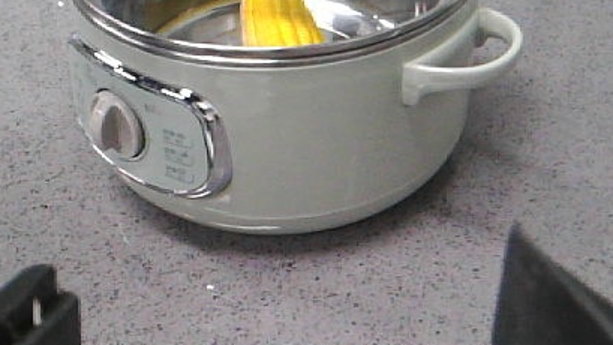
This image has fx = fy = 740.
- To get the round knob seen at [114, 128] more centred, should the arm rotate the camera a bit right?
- No.
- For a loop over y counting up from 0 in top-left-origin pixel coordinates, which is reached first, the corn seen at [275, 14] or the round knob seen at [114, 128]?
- The corn.
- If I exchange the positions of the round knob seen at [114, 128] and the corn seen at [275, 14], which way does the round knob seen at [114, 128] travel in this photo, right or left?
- Right.
